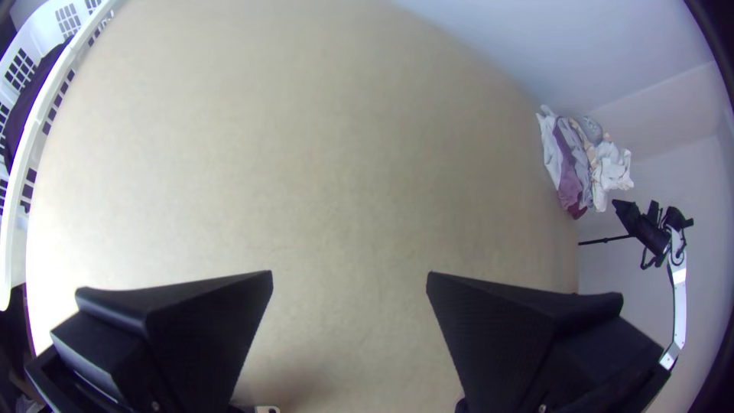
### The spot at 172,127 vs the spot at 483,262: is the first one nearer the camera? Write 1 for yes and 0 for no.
1

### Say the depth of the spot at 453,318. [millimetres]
The depth of the spot at 453,318 is 85 millimeters.

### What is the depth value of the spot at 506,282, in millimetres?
Measured from the camera, the spot at 506,282 is 391 millimeters away.

